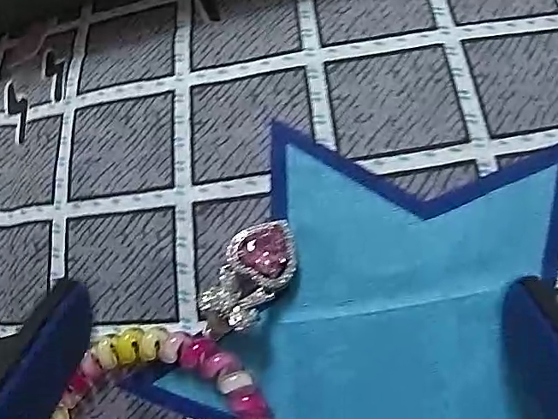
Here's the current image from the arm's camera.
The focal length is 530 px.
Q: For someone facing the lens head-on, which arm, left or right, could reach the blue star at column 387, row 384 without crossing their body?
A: left
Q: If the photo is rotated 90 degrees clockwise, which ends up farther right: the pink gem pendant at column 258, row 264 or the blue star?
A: the pink gem pendant
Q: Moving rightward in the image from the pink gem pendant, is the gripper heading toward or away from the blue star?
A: toward
